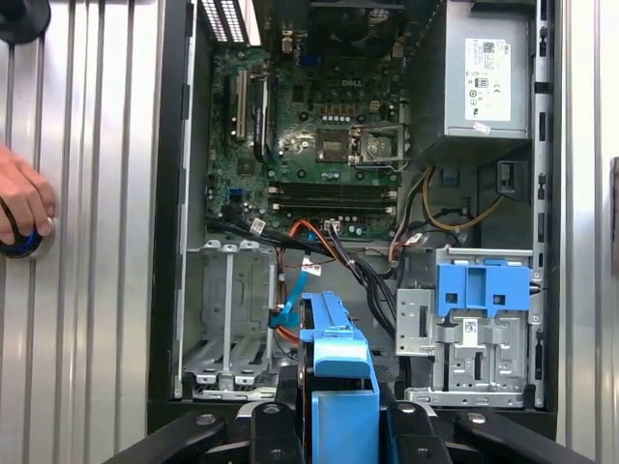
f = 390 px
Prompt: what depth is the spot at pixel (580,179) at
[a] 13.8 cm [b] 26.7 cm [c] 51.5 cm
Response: [c]

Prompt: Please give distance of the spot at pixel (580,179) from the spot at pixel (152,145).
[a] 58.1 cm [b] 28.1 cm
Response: [a]

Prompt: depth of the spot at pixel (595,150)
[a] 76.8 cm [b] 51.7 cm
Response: [b]

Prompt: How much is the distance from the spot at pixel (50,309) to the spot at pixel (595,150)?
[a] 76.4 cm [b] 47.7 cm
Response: [a]

